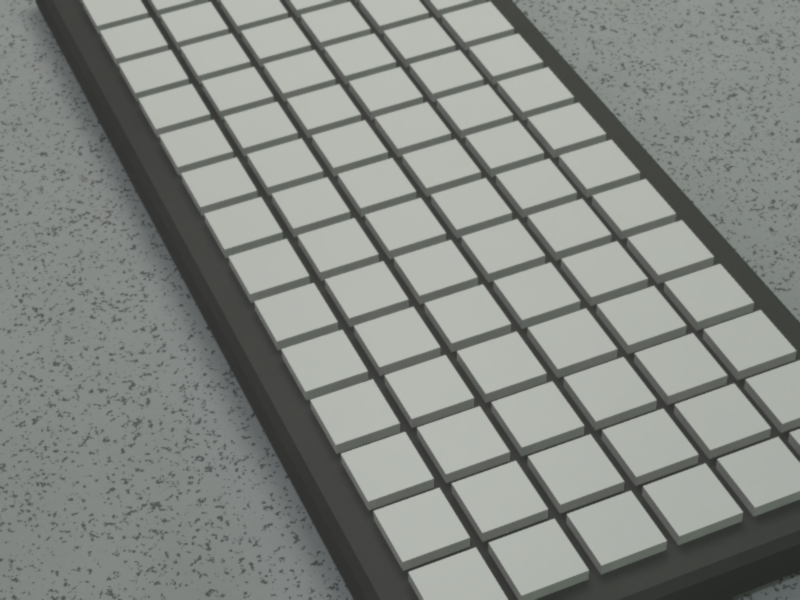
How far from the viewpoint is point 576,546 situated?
0.40 metres

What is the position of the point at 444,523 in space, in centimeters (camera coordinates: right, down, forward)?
(1.0, 4.9, 40.1)

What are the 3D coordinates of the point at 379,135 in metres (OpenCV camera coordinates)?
(-0.006, -0.046, 0.510)

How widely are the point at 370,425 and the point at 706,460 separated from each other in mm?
77

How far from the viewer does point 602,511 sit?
1.320ft

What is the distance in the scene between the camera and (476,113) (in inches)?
20.13

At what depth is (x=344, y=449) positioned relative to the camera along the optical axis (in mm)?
422

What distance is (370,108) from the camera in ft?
1.69

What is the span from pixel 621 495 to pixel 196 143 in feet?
0.55

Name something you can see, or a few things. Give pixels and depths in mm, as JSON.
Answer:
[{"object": "keyboard", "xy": [457, 296], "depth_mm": 456}]

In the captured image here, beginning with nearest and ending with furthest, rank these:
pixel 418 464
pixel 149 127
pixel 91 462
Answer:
pixel 418 464
pixel 91 462
pixel 149 127

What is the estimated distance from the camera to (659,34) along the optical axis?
0.57 meters

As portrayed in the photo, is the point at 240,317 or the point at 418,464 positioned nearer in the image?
the point at 418,464

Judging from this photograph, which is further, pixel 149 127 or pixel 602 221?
pixel 149 127

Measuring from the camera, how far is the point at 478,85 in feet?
1.72

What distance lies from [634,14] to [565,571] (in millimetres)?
239

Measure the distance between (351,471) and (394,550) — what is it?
0.02m

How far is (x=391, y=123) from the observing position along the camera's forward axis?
50.9cm
